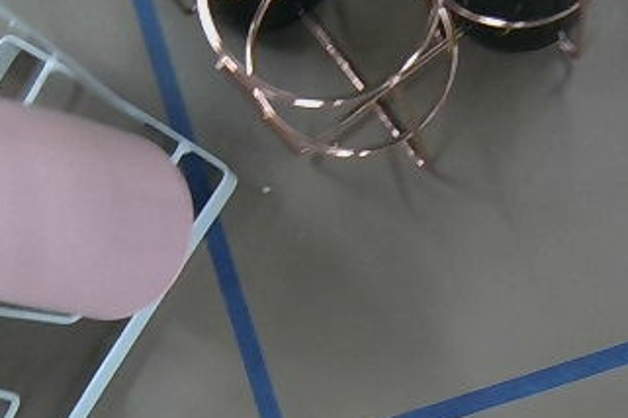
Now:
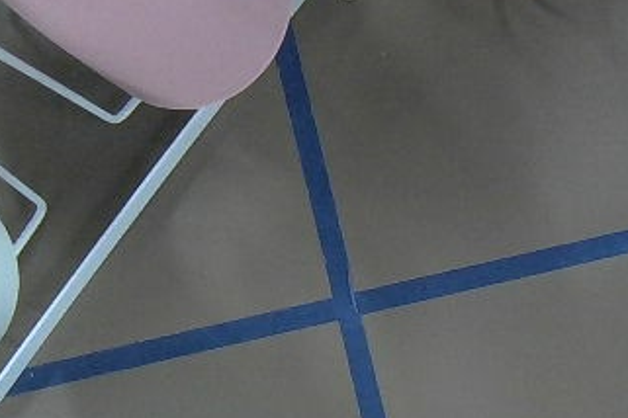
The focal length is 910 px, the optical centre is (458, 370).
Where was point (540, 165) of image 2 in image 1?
[450, 319]
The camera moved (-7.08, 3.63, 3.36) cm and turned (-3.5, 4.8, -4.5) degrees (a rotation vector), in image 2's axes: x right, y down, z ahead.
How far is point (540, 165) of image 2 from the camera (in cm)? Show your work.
In image 1: (450, 319)
Lens distortion: small
Without the rotation = (450, 319) rotated by (3.5, -4.8, 4.5) degrees = (380, 259)
Shift in x = 380 − 540 = -160 px
Pixels from centre = 380 − 458 = -78 px
Depth = (focal length × move right − pixels from centre × move ahead) / shift = (910 × (-7.08) − (-78) × 3.36) / (-160) = (-6442.8 − (-262.08)) / (-160) = -6180.72 / (-160) = 38.6 cm
